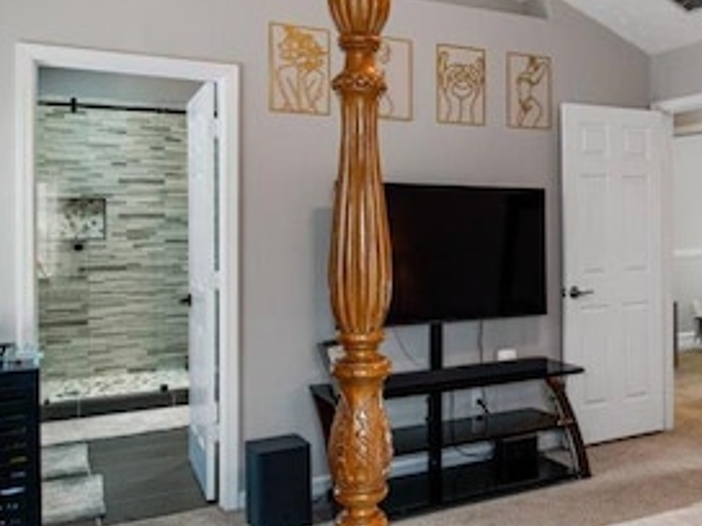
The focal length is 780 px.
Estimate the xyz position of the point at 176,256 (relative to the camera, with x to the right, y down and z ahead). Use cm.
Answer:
(-129, -7, 643)

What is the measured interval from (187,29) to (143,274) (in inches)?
110

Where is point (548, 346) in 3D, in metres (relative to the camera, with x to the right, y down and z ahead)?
(1.21, 0.51, 4.66)

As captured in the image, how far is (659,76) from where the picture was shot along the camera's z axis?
15.8 feet

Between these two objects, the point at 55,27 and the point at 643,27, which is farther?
the point at 643,27

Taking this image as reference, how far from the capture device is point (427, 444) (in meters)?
4.01

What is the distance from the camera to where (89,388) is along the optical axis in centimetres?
622

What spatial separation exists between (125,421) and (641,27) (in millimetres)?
4419

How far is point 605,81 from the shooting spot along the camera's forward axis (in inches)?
188

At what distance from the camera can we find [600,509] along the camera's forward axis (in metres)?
3.68

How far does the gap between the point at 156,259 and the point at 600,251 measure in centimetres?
344

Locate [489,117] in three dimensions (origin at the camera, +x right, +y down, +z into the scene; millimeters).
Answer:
(826, -867, 4506)

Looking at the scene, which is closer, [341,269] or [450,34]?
[341,269]

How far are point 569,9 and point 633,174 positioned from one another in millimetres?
1128

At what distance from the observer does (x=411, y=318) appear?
4.05 metres

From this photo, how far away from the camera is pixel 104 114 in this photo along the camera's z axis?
6167mm

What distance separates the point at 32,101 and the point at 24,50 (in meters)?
0.23

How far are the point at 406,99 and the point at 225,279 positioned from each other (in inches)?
53.9

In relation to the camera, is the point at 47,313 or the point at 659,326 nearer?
the point at 659,326

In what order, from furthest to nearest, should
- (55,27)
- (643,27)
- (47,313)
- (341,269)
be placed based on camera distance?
(47,313), (643,27), (55,27), (341,269)

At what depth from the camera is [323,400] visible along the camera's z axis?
404 cm

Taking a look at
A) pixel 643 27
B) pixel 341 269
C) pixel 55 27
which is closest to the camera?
pixel 341 269

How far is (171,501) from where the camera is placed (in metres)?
4.26
